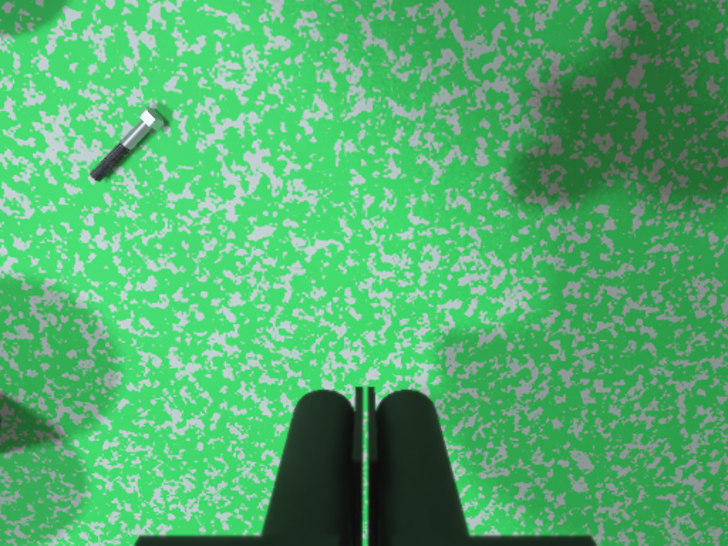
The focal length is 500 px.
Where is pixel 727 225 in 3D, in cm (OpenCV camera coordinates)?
(15.4, -2.0, 21.3)

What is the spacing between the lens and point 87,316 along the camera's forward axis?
0.217m

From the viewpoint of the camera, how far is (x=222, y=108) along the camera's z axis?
19.5 centimetres

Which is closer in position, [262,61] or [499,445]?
[262,61]

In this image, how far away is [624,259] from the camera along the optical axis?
21.6cm

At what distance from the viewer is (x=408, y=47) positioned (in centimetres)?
19.0

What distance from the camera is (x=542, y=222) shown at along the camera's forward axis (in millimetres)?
210

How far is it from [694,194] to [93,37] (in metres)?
0.245

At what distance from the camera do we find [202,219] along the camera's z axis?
0.207 meters

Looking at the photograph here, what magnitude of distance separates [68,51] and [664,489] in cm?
32.7

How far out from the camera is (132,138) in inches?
7.52

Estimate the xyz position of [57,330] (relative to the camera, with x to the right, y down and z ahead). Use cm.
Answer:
(-13.3, 2.5, 21.8)

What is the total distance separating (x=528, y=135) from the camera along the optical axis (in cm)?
20.0

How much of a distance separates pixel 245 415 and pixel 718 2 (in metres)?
0.255

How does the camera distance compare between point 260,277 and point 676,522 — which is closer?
point 260,277

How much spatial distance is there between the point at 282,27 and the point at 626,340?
196 millimetres

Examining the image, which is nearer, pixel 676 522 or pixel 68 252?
pixel 68 252

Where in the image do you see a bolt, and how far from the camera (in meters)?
(128,142), 0.192 meters
